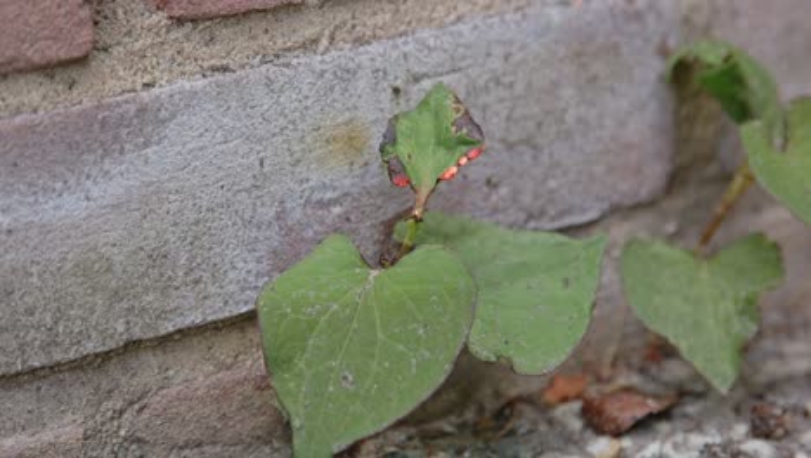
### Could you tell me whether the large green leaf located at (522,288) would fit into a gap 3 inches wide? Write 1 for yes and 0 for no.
1

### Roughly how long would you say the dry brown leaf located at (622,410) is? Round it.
around 1 inch

